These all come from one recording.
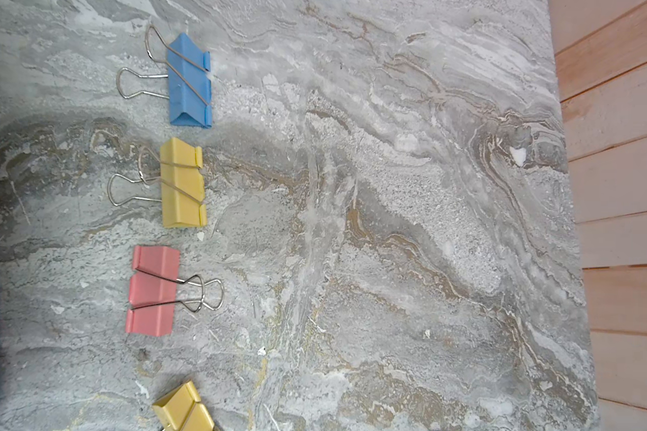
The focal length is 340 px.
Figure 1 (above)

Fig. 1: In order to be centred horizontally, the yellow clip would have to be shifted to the right.
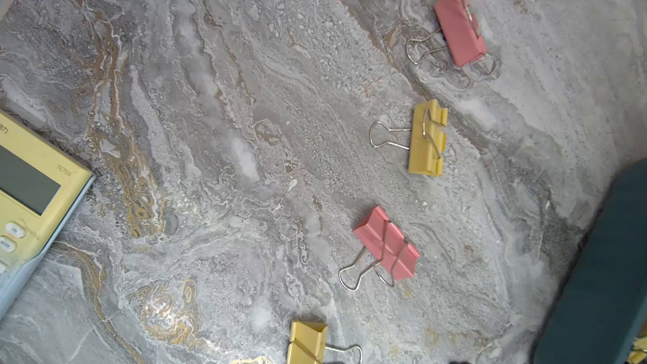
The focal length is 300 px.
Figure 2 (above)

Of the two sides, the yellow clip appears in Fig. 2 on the right.
